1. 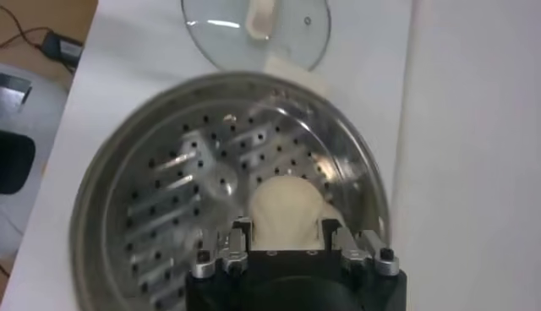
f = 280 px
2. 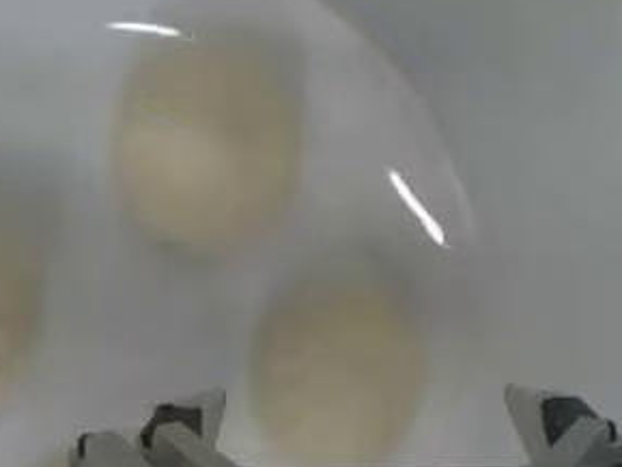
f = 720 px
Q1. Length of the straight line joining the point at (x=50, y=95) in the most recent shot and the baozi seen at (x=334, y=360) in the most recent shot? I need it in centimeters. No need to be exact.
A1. 16 centimetres

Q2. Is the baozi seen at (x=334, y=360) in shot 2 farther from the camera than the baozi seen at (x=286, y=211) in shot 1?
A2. yes

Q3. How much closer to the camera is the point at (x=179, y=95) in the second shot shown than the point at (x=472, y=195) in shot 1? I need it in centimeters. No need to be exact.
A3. 28 centimetres

